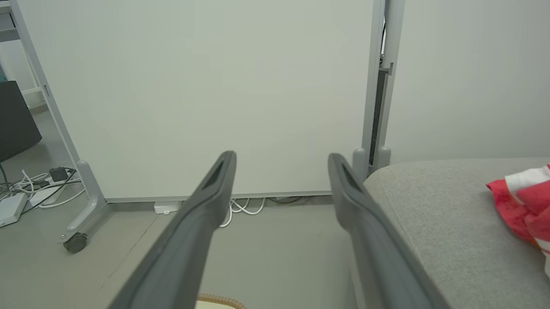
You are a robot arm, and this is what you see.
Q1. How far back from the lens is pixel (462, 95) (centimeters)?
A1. 64.3 centimeters, roughly.

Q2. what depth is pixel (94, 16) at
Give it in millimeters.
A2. The camera is 610 millimeters from pixel (94, 16).

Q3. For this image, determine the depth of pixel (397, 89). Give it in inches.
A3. Depth: 25.6 inches.

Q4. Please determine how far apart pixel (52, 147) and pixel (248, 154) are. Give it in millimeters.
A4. Around 1794 millimeters, point to point.

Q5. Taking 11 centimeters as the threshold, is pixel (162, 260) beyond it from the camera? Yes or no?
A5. No.

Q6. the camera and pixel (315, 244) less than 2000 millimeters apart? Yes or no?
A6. Yes.

